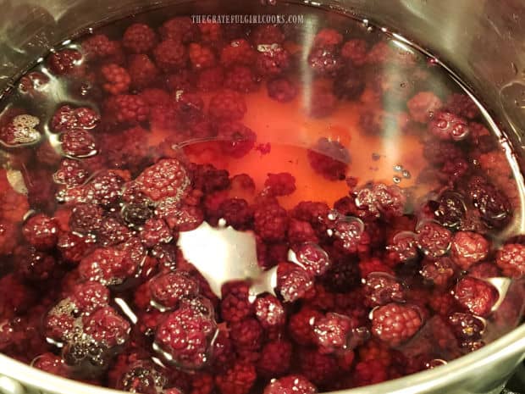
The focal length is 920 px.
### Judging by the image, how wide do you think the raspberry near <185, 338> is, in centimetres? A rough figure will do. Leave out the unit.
2

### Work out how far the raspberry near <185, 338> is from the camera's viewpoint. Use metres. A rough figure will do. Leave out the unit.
0.31

